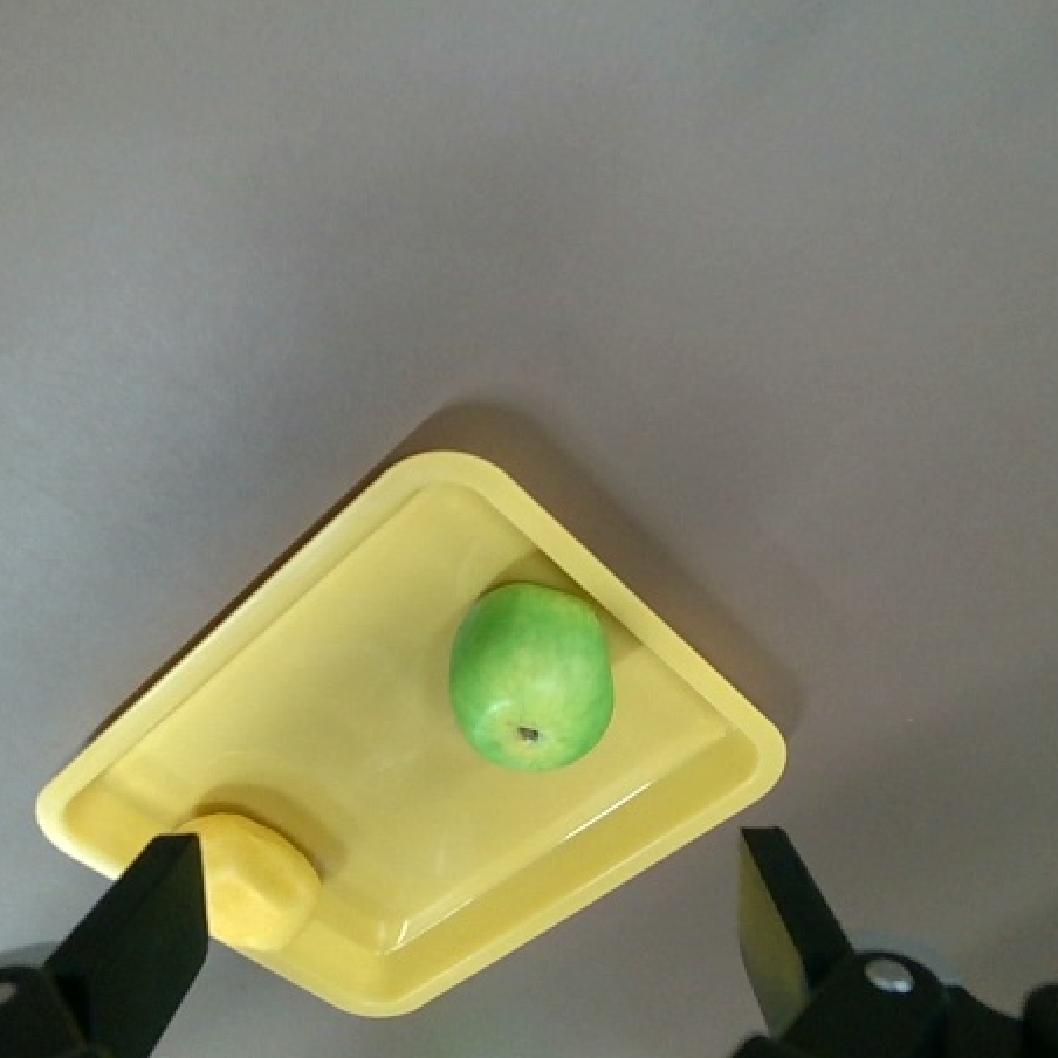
If the image is revealed gradually from the bottom up, which of the potato or the apple appears first?
the potato
Does the left side of the frame lie nearer to the potato than the right side does?
yes
If I put my fingers on the left side of the potato, from the camera's view, are they between the potato and the apple?
no
Cropping in from just one edge, from which edge, top or bottom, would the apple survive longer than the potato?
bottom
